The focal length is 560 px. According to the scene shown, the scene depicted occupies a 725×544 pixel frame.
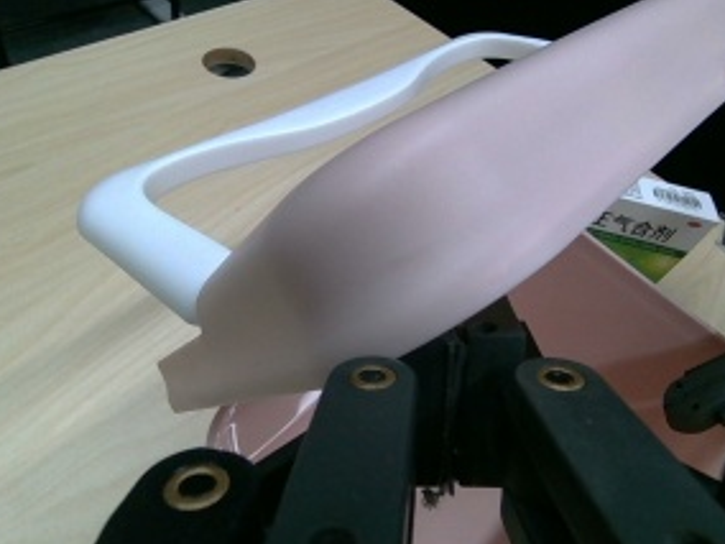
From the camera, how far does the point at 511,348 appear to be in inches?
3.28

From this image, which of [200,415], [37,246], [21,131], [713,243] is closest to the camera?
[200,415]

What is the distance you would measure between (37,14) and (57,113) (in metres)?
1.38

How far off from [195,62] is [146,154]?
0.13 meters

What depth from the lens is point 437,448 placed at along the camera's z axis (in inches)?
3.29

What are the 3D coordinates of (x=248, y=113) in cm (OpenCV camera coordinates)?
(-10.1, -14.1, 49.6)

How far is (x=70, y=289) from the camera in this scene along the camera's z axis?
0.36m

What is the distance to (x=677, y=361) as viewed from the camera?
28.3 centimetres

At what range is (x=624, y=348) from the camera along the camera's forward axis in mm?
303

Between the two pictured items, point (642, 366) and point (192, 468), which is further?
point (642, 366)

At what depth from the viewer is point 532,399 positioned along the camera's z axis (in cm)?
6.9

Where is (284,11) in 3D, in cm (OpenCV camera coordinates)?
(-8.6, -28.9, 61.2)

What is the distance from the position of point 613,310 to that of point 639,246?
133 millimetres

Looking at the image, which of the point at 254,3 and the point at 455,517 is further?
the point at 254,3

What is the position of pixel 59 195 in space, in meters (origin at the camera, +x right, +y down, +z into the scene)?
(-0.216, -0.055, 0.404)

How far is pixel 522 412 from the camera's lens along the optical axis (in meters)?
0.07

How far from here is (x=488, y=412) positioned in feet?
0.27

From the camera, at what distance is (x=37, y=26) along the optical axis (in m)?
1.50

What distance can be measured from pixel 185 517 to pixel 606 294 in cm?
28.3

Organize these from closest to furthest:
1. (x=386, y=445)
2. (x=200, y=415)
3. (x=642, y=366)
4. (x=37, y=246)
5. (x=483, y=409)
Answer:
(x=386, y=445) → (x=483, y=409) → (x=642, y=366) → (x=200, y=415) → (x=37, y=246)

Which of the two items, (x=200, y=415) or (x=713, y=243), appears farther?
(x=713, y=243)

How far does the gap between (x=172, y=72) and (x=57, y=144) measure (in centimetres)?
13.0

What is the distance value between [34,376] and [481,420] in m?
0.32
